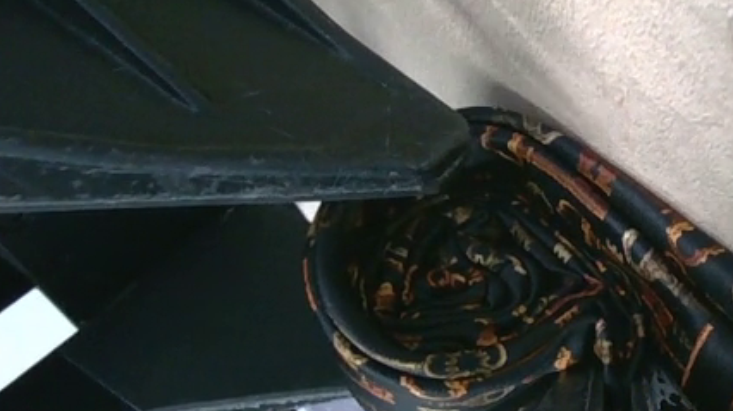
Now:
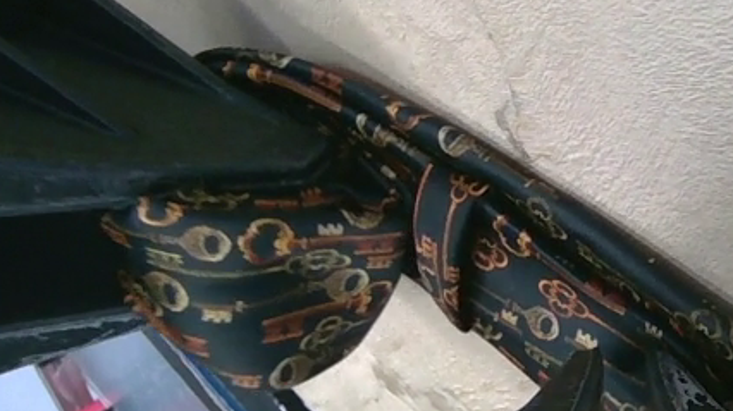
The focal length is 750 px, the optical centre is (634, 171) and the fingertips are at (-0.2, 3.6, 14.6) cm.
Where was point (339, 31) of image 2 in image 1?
[532, 74]
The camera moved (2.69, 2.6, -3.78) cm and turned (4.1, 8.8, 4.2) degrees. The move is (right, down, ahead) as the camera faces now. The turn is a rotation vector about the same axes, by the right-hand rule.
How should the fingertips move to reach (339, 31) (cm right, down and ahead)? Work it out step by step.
In image 1: (532, 74)
Lens distortion: small
Corrected for the turn = (532, 74) rotated by (-4.1, -8.8, -4.2) degrees = (407, 138)
Shift in y = 138 - 31 = 107 px
Pixels from centre = 138 - 171 = -33 px
Depth = (focal length × move down - pixels from centre × move ahead) / shift = (750 × 2.6 - (-33) × (-3.78)) / 107 = (1950 - 124.74) / 107 = 1825.26 / 107 = 17.1 cm
Right of the camera = (x - centre x) × depth / focal length = (339 - 634) × 17.1 / 750 = -6.7 cm
Down from the camera = (y - centre y) × depth / focal length = (31 - 171) × 17.1 / 750 = -3.2 cm
Offset = (right, down, depth) - fingertips = (-6.7, -3.2, 17.1) - (-0.2, 3.6, 14.6) = (-6.5, -6.8, 2.5) cm
Between the fingers? no
